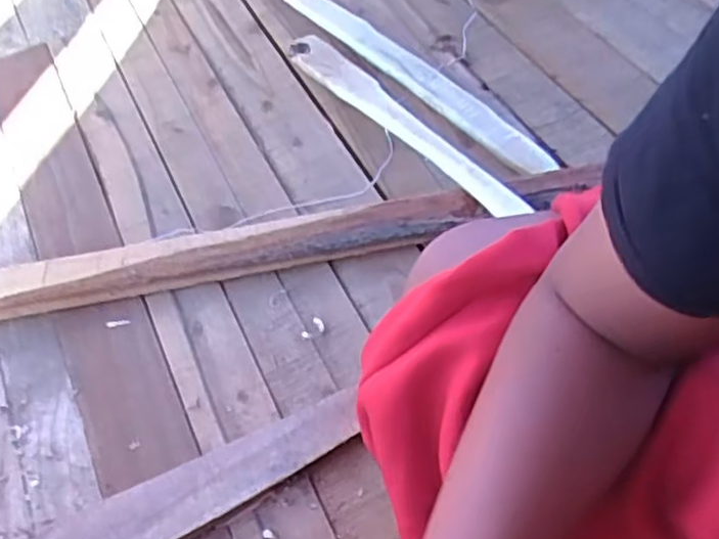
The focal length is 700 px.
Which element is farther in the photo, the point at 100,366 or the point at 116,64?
the point at 116,64

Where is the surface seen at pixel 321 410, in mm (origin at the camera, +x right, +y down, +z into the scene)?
(-30, 117, 575)

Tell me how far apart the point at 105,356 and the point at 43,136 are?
326 millimetres

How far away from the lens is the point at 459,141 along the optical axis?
758 millimetres

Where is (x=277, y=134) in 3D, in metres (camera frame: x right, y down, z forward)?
(-0.093, -0.155, 0.828)

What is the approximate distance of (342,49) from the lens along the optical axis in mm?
899

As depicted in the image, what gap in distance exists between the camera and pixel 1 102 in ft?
3.01

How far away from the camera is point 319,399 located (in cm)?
59.5

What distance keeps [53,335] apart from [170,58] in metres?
0.42

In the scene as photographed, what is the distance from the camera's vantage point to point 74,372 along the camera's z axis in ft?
2.13

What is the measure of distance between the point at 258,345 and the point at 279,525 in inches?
6.70

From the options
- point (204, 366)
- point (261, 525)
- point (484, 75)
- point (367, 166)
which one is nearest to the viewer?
point (261, 525)

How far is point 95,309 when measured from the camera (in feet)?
2.25

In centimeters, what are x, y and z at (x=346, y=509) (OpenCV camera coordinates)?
(-1.0, 18.7, 53.8)

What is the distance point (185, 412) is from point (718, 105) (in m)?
0.49

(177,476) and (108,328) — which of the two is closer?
(177,476)

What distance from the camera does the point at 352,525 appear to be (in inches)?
20.89

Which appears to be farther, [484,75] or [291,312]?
[484,75]

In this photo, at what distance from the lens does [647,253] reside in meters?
0.29

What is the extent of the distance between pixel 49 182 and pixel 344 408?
17.51 inches

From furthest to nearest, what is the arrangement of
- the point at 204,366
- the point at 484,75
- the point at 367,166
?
1. the point at 484,75
2. the point at 367,166
3. the point at 204,366

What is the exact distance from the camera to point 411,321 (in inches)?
18.38

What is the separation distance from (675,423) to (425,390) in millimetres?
152
